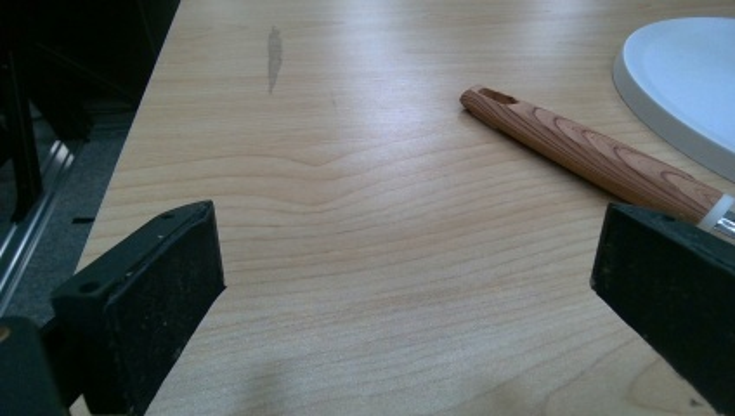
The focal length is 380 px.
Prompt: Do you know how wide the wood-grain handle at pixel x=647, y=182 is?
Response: 1.9 cm

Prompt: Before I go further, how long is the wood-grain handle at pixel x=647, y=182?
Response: 11.6 cm

